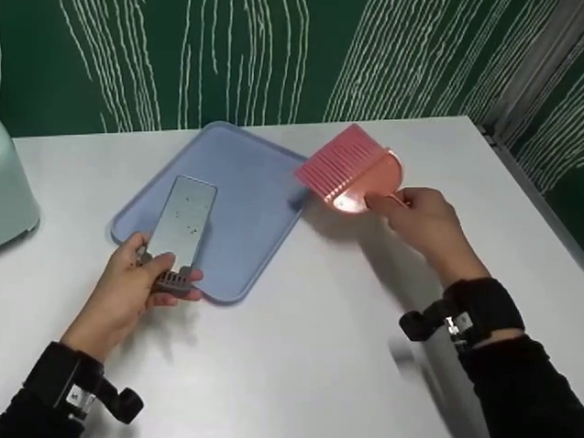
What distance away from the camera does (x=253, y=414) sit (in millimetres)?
554

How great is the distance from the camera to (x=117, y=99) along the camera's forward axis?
74.2 cm

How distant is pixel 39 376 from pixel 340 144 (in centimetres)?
49.5

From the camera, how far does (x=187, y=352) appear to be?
584 millimetres

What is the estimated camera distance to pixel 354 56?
80.3cm

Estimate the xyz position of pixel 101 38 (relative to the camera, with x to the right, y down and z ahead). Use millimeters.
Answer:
(-270, -262, 647)

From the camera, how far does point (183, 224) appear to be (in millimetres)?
602

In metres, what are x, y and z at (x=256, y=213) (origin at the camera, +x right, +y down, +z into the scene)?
(-0.052, -0.008, 0.728)

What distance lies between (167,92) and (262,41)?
17.0cm

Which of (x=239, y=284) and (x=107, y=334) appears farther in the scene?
(x=239, y=284)

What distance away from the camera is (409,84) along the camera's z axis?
0.89 m

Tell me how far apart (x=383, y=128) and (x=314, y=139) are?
0.410ft

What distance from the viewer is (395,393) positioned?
60.8cm

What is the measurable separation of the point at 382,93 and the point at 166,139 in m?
0.38

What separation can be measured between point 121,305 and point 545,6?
29.92 inches

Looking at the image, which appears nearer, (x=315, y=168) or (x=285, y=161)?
(x=315, y=168)

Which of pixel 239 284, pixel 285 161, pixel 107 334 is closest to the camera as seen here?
pixel 107 334

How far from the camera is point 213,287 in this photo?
63.7 centimetres

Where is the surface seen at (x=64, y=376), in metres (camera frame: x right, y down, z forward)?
(-0.214, 0.152, 0.435)

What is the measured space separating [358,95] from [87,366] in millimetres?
631

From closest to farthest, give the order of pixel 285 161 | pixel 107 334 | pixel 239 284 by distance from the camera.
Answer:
pixel 107 334
pixel 239 284
pixel 285 161

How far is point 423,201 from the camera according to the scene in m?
0.64

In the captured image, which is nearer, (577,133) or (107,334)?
(107,334)
